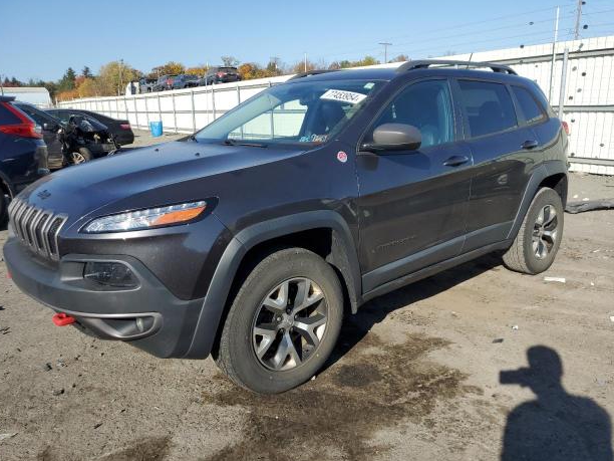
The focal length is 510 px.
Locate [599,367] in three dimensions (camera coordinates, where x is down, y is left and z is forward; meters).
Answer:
(0.87, -1.87, 3.25)

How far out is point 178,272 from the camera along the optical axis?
2430 millimetres

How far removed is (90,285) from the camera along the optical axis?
8.09ft

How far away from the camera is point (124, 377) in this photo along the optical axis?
10.4ft

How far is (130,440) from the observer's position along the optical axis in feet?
8.46

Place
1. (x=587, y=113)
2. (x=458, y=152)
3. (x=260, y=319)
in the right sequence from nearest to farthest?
(x=260, y=319) → (x=458, y=152) → (x=587, y=113)

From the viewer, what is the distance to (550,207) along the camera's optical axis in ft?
16.0

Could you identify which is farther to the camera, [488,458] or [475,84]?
[475,84]

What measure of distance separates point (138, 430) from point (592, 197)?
812 centimetres

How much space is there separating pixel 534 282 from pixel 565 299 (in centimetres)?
45

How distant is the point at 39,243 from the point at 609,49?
10.4 m

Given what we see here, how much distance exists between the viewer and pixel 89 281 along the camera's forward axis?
248 centimetres

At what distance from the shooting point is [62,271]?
2.53 metres

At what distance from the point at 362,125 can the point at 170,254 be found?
4.91ft

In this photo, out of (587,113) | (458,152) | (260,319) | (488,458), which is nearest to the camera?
(488,458)

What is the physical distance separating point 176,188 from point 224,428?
127cm

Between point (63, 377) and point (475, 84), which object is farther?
point (475, 84)

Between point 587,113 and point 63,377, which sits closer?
point 63,377

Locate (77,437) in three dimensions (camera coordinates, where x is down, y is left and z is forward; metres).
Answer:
(1.05, 1.17, 2.60)

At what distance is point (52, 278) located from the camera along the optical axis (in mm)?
2587

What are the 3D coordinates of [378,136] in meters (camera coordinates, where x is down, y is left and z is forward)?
(-0.57, -0.43, 3.09)

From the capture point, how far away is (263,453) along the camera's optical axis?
2.46 m

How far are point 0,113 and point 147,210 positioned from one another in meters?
5.42
